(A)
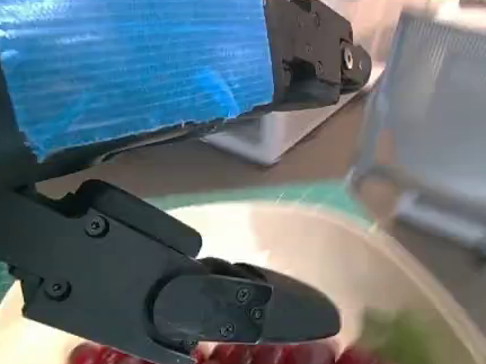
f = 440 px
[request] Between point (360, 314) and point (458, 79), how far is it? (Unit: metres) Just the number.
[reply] 0.809
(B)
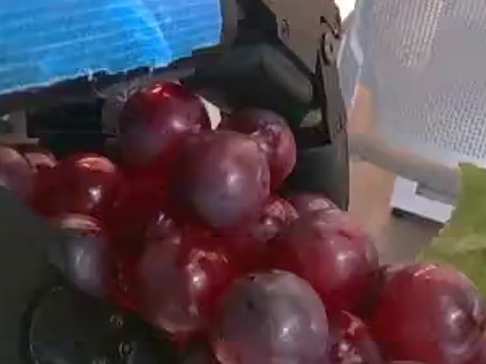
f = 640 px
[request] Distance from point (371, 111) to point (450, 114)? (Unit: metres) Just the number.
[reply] 0.129
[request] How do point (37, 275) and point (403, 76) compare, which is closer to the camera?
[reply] point (37, 275)
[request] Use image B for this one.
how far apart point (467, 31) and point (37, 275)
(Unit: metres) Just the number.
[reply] 0.975
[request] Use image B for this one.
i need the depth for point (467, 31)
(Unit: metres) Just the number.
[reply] 0.966
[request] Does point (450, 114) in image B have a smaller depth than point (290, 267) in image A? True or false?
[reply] false
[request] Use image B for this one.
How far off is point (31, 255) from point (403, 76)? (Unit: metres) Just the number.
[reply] 1.000
